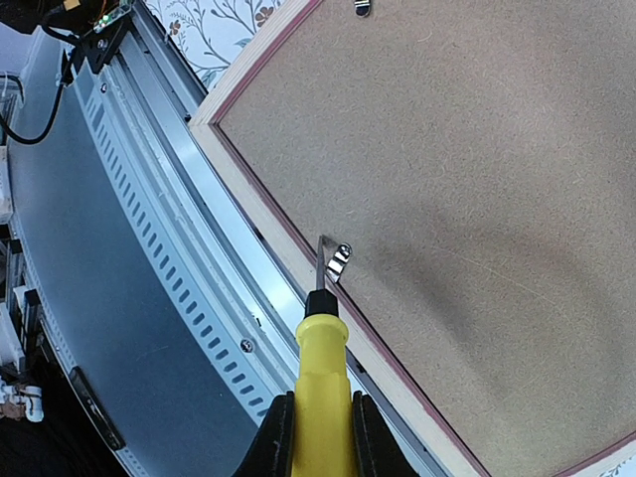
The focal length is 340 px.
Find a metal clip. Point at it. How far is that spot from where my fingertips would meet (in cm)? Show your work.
Where the fingertips would meet: pixel (324, 409), depth ≈ 9.3 cm
Metal clip: pixel (336, 265), depth ≈ 17.7 cm
Ahead = object depth − fingertip depth = 17.7 − 9.3 = 8.4 cm
Right of the fingertips ≈ 0.7 cm
Down from the fingertips ≈ -3.7 cm
Distance = √(ahead² + right² + down²) = √(8.4² + 0.7² + (-3.7)²) = 9.2 cm
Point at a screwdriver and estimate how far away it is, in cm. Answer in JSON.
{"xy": [323, 426], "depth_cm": 7.3}
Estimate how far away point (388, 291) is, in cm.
16.7
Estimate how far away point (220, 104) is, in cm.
18.7
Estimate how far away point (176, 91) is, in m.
0.226
